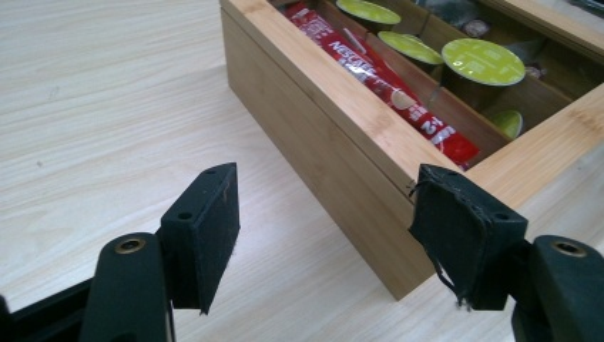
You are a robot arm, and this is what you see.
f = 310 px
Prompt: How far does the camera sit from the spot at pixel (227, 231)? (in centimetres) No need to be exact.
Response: about 9 cm

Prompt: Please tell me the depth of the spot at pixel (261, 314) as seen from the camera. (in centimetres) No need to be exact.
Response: about 17 cm

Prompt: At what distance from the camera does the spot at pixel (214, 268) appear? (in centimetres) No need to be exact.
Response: about 8 cm

